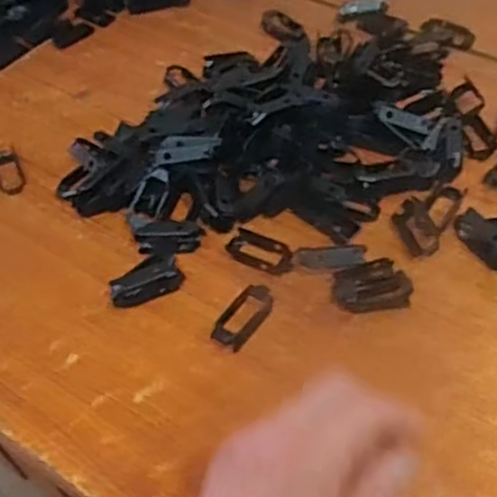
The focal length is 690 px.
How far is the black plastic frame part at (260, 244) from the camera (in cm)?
49.9
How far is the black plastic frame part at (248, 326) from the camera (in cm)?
46.3
